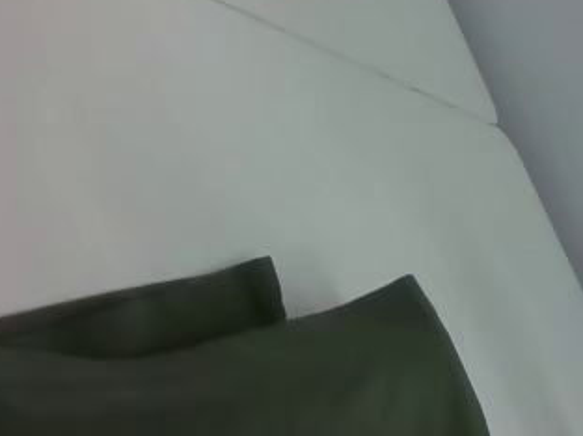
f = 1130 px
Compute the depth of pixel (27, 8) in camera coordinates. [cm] Somewhere near 44.3 centimeters.
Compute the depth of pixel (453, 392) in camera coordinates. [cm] Somewhere near 44.1 centimeters.
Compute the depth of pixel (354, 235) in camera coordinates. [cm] Somewhere near 58.7 centimeters.
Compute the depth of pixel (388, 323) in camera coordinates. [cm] Somewhere near 43.0 centimeters.
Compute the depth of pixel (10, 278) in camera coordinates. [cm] Somewhere near 36.2 centimeters.
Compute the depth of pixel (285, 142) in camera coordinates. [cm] Somewhere near 57.4 centimeters.
